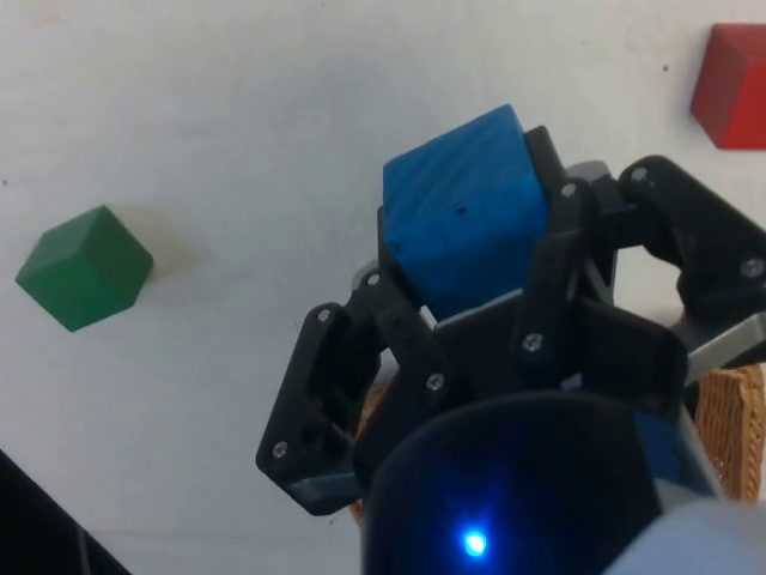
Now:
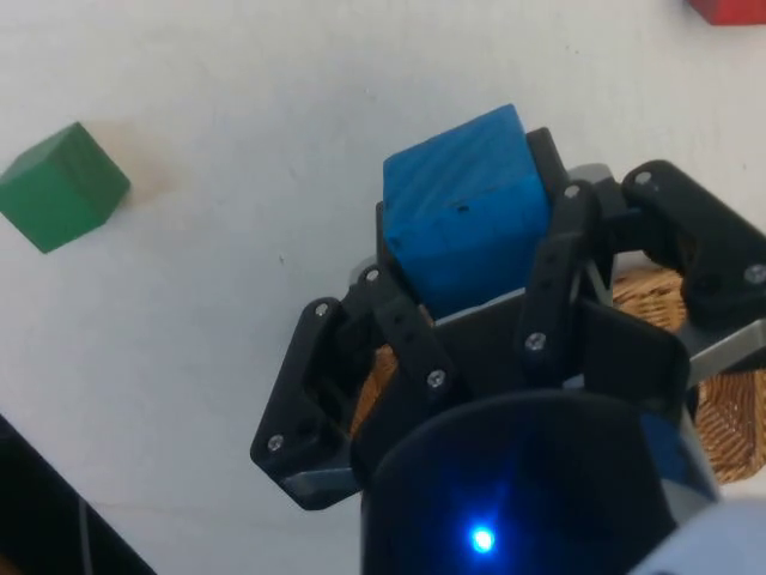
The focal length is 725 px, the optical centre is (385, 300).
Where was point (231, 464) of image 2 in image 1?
[234, 505]
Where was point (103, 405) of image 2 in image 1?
[111, 452]
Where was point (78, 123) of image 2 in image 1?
[104, 206]
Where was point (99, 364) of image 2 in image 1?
[110, 416]
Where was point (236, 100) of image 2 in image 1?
[261, 190]
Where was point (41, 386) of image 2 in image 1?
[51, 434]
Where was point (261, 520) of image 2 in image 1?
[260, 554]
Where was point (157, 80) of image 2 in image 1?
[185, 171]
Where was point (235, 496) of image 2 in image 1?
[235, 533]
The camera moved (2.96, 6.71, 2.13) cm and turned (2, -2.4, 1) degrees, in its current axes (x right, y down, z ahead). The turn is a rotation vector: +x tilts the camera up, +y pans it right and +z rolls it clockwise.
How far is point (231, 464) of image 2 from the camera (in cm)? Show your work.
Match in image 1: (234, 505)
Lens distortion: small
Without the rotation = (234, 505) rotated by (-2, 2.4, -1) degrees = (268, 533)
Shift in y = 533 − 464 = 69 px
Pixels from centre = 533 − 300 = 233 px
Depth = (focal length × move down − pixels from centre × move ahead) / shift = (725 × 6.71 − 233 × 2.13) / 69 = (4864.75 − 496.29) / 69 = 4368.46 / 69 = 63.3 cm
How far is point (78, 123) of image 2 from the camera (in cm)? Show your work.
Match in image 1: (104, 206)
Lens distortion: small
Without the rotation = (104, 206) rotated by (-2, 2.4, -1) degrees = (138, 237)
Shift in y = 237 − 123 = 114 px
Pixels from centre = 237 − 300 = -63 px
Depth = (focal length × move down − pixels from centre × move ahead) / shift = (725 × 6.71 − (-63) × 2.13) / 114 = (4864.75 − (-134.19)) / 114 = 4998.94 / 114 = 43.9 cm
